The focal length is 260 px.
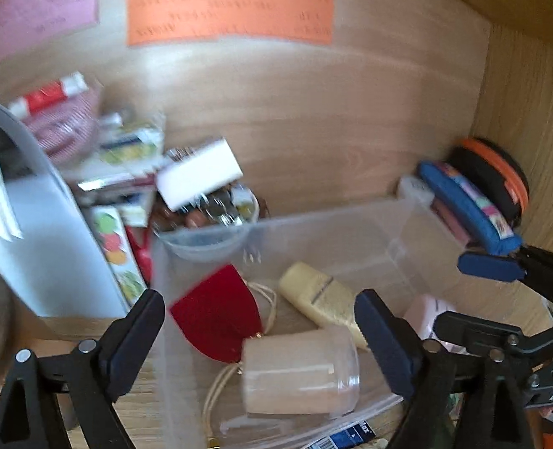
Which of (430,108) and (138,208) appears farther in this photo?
(430,108)

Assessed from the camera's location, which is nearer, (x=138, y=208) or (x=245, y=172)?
(x=138, y=208)

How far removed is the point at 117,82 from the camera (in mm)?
188

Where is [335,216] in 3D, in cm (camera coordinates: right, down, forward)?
(5.2, -0.7, 22.3)

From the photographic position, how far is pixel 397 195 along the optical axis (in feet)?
1.251

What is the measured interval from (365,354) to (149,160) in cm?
23.2

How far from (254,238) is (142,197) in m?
0.098

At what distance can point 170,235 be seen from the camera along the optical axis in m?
0.188

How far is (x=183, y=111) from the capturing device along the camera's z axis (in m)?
0.233

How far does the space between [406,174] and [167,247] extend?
371mm

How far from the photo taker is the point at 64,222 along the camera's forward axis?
132 millimetres

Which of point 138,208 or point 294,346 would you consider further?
point 138,208

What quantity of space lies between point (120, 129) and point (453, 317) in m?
0.262

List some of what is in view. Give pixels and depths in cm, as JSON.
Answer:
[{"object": "translucent jar", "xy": [298, 370], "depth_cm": 12.6}]

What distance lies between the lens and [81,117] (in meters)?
0.133

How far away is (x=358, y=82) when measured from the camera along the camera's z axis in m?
0.265

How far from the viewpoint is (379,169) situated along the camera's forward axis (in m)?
0.361

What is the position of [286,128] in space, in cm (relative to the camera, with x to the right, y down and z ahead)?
(1.3, -10.9, 28.1)
